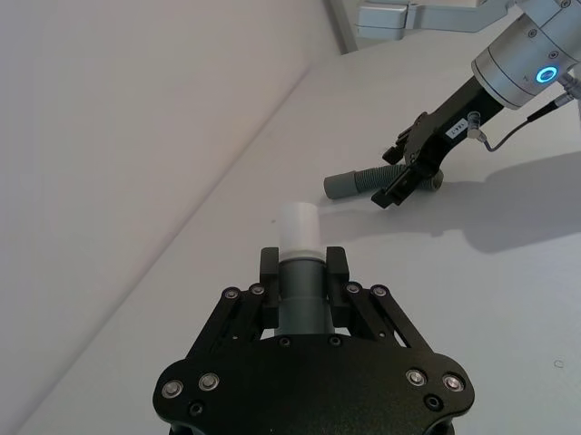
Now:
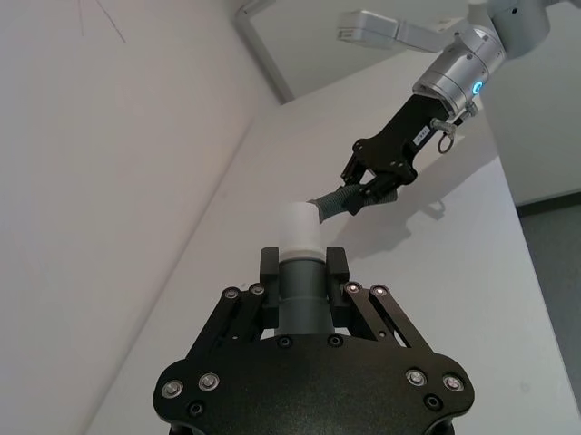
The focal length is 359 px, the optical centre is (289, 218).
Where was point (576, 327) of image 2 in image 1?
out of view
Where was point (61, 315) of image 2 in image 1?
[99, 215]
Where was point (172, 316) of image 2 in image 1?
[201, 239]
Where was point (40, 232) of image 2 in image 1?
[90, 131]
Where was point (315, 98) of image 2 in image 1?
[383, 50]
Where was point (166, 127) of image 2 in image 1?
[225, 53]
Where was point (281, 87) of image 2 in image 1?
[348, 37]
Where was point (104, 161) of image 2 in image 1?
[159, 75]
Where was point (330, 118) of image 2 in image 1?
[396, 71]
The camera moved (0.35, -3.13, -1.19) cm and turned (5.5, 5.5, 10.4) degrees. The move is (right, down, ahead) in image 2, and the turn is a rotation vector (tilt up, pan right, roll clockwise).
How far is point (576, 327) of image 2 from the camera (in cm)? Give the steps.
Match in image 1: out of view, so can't triangulate
Depth ≈ 84.2 cm
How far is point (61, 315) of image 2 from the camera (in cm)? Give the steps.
Match in image 1: (99, 215)
Lens distortion: small
Without the rotation = (99, 215) rotated by (-5.5, -5.5, -10.4) degrees = (57, 290)
Parallax in y = 290 - 315 = -25 px
Pixels from centre = 290 - 218 = 72 px
Depth = (focal length × move down - pixels from centre × move ahead) / parallax = (359 × (-3.13) - 72 × (-1.19)) / (-25) = (-1123.67 - (-85.68)) / (-25) = -1037.99 / (-25) = 41.5 cm
